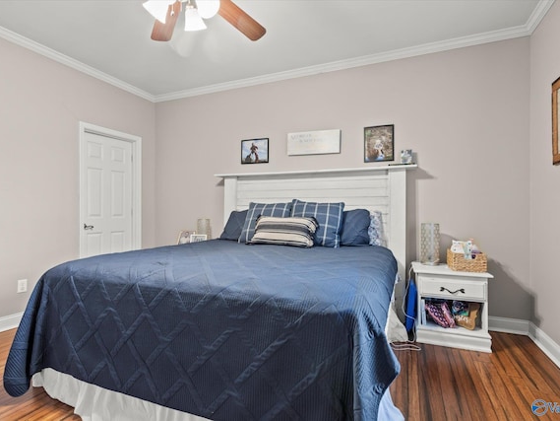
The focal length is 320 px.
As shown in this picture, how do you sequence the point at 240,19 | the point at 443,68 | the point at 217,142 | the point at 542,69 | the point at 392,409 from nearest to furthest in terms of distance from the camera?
the point at 392,409 < the point at 240,19 < the point at 542,69 < the point at 443,68 < the point at 217,142

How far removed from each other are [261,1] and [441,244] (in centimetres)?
250

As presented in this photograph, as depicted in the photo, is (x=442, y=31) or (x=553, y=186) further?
(x=442, y=31)

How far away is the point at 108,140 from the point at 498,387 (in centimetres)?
419

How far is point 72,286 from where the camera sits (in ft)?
5.31

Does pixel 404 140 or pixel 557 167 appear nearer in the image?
pixel 557 167

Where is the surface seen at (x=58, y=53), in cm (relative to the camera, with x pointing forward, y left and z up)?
(313, 217, 153)

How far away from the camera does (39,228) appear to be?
3028 millimetres

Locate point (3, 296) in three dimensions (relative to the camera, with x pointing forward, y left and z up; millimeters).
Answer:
(2761, 2393, -741)

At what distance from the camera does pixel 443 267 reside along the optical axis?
263cm

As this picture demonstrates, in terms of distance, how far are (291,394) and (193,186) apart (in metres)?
3.33

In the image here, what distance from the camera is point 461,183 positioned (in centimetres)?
290

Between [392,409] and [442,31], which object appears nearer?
[392,409]

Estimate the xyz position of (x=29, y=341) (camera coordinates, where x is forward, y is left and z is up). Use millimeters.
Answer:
(1666, 1309, -683)

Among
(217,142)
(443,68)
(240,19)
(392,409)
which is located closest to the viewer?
(392,409)

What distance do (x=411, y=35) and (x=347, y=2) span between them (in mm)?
799

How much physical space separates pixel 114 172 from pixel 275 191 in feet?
6.43

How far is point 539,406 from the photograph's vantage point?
1660mm

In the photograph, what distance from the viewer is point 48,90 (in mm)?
3095

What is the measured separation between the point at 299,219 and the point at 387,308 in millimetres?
1370

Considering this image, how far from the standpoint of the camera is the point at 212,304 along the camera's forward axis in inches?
51.2

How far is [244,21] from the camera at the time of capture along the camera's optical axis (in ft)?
6.64

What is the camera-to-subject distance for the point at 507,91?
2.78m
